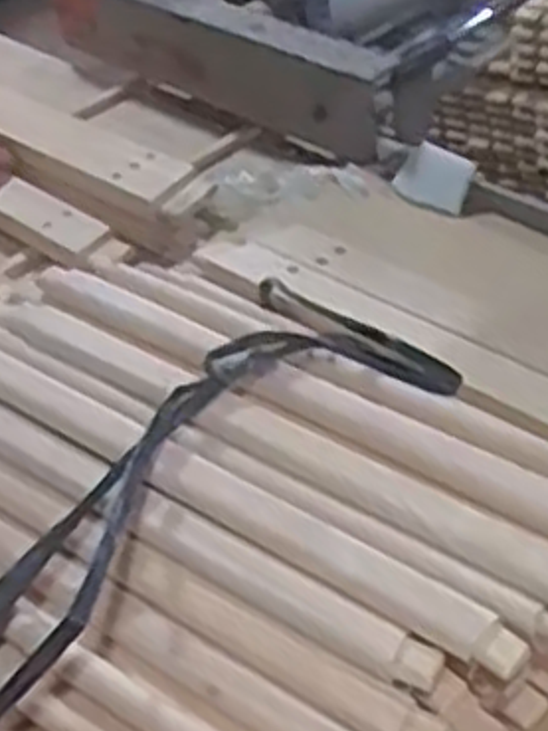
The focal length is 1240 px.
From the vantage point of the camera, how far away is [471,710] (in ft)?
2.136

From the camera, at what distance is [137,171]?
3.723 feet

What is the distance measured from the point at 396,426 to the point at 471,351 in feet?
0.593

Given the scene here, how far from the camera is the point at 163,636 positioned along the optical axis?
65.2 centimetres

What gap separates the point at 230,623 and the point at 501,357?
317mm

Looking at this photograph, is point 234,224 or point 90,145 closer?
point 234,224

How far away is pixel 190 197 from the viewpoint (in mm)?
1120

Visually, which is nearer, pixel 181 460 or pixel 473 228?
pixel 181 460

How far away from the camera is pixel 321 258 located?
3.264 feet

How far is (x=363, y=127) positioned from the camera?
1143 mm

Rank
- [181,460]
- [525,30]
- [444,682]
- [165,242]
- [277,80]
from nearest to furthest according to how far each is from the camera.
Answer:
1. [444,682]
2. [181,460]
3. [165,242]
4. [277,80]
5. [525,30]

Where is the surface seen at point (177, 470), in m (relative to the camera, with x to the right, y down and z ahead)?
(-0.054, 0.057, 0.689)

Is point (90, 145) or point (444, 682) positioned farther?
point (90, 145)

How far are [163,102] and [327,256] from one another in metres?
0.485

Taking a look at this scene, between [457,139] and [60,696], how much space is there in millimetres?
1729

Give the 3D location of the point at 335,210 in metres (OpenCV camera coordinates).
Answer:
(0.055, -0.139, 1.107)

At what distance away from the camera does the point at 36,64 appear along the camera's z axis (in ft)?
4.810

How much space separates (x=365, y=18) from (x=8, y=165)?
453 mm

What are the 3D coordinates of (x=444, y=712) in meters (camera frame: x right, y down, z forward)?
(0.081, 0.165, 0.621)

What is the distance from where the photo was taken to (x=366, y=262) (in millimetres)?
1004

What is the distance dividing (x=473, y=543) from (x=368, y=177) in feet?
1.836

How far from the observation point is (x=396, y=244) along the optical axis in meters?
1.043

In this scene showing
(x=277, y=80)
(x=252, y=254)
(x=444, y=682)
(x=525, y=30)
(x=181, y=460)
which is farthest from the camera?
(x=525, y=30)
